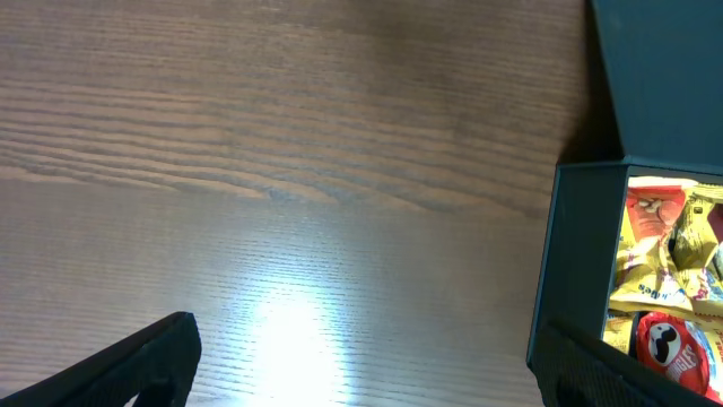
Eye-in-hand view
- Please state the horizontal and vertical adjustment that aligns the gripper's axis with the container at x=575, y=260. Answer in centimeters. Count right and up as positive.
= (16.0, -8.7)
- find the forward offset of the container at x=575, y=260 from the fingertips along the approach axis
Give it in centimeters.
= 15.8
